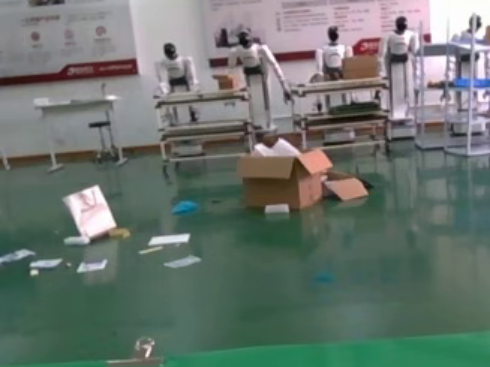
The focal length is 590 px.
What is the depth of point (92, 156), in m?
7.058
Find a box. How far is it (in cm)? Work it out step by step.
Pixel: (273, 182)
Opposite edges: (243, 185), (320, 178)
Span in the image = √((320 - 243)² + (185 - 178)²) = 77 px
Physical span ≈ 60.0 cm
Depth = focal length × physical span / span in the image = 590 × 60.0 / 77 = 459.7 cm
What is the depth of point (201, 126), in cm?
677.8
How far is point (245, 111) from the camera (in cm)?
684.2
